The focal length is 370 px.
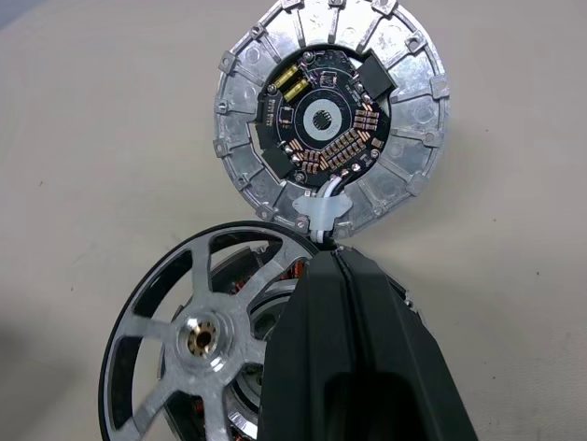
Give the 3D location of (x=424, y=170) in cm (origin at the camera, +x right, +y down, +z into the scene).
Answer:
(4.7, -1.8, 13.2)

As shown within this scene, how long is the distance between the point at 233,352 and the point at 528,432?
102 millimetres

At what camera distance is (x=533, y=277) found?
0.489ft

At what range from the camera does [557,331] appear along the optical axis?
0.136 metres

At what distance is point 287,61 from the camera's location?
143 mm

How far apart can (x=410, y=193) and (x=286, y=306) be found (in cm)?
8.2

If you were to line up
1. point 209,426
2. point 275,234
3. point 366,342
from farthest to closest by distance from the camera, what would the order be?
point 275,234
point 209,426
point 366,342

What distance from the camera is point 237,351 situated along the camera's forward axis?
97 millimetres

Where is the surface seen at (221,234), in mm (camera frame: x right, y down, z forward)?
(-23, 5, 121)

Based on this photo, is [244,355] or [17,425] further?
[17,425]

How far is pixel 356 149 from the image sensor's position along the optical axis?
0.142m

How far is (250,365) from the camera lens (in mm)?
97

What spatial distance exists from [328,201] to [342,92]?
0.042 metres

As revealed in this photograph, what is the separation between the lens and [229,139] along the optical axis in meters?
0.156

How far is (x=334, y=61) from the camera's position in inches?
5.46

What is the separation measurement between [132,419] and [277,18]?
0.141 meters

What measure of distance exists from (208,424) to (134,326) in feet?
0.114

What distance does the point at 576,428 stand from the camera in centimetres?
11.9

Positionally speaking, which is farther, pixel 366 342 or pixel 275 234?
pixel 275 234

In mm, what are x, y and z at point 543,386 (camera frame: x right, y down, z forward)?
(87, 57, 127)

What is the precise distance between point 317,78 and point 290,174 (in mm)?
39

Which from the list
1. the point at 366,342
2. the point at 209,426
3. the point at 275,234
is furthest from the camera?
the point at 275,234

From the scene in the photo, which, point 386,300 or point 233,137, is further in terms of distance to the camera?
point 233,137
